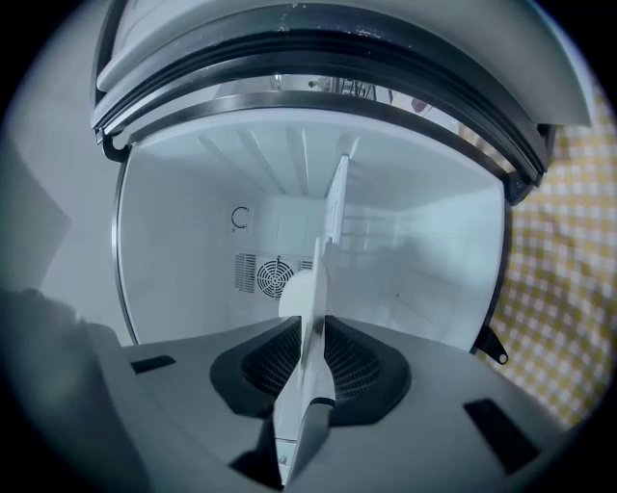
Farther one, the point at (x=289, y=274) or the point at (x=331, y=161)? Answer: point at (x=289, y=274)
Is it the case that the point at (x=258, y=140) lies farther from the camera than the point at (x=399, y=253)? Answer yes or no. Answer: No
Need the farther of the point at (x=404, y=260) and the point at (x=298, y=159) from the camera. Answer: point at (x=404, y=260)
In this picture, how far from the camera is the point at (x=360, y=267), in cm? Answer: 29.3
